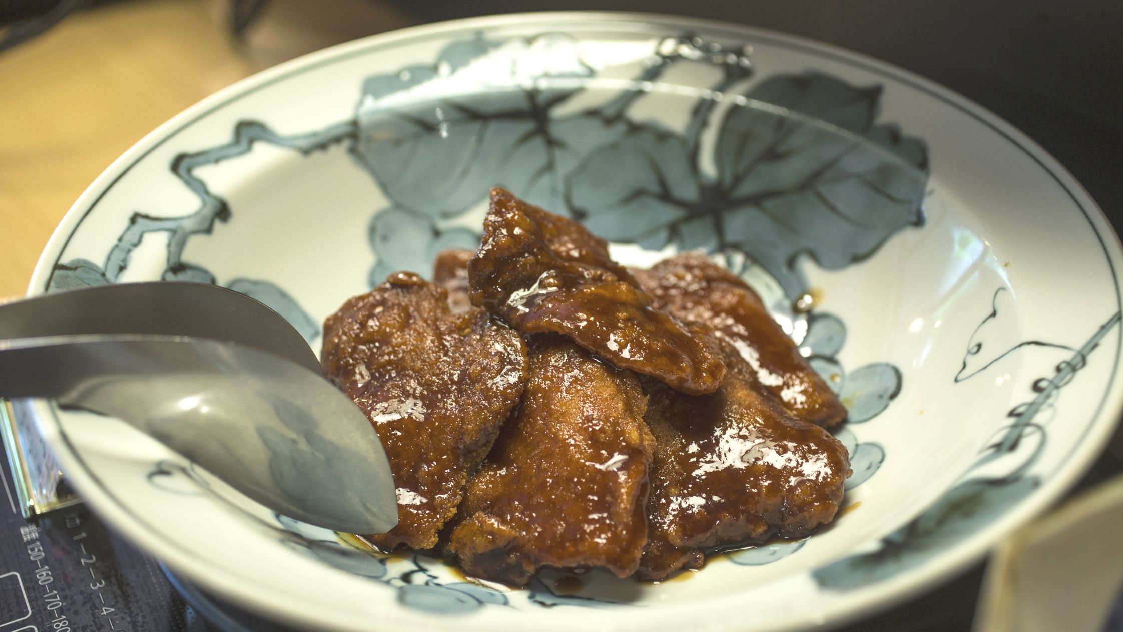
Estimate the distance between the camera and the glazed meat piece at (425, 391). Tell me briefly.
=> It's about 24.4 centimeters away.
